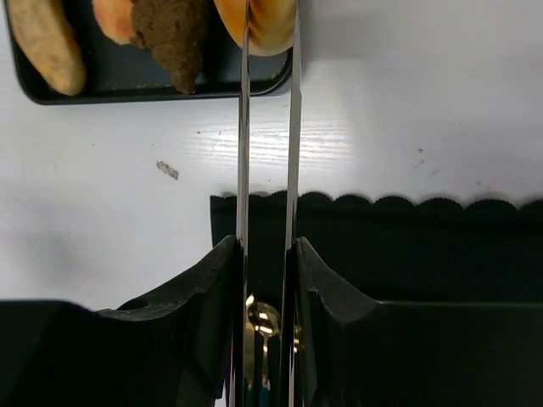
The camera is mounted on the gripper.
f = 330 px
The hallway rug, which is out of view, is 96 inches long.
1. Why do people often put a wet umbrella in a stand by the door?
It keeps the water from dripping all over the floor.
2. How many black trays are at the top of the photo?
One tray.
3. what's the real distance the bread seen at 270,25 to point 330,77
Best guess: 109 mm.
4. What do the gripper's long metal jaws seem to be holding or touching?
They appear to be at a golden-brown bread roll.
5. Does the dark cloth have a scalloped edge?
Yes, it does.
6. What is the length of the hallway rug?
The hallway rug is 96 inches long.
